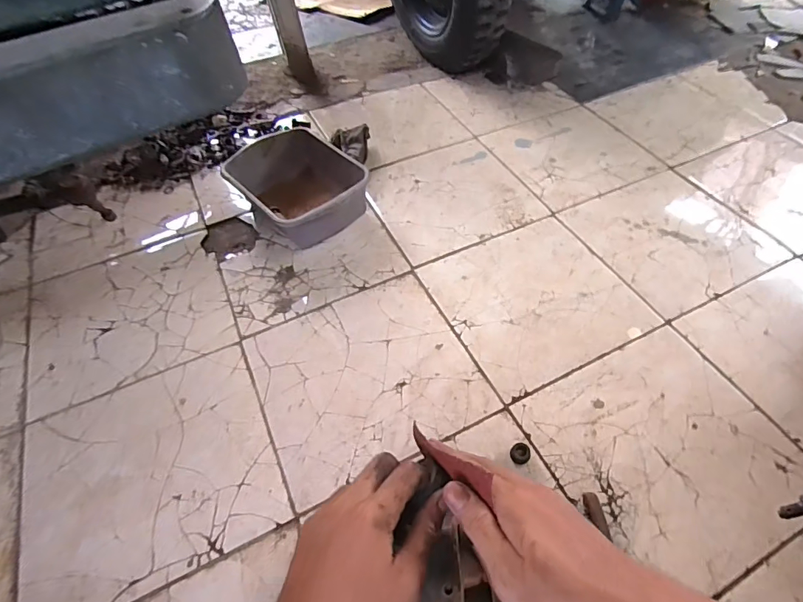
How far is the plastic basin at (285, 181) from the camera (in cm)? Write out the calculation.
Edge pixels: (257, 230), (358, 161)
Actual size ≈ 31.7 cm
Apparent size = √((358 − 257)² + (230 − 161)²) = 122 px
Focal length ≈ 460 px
Depth = focal length × actual size / apparent size = 460 × 31.7 / 122 = 119.5 cm
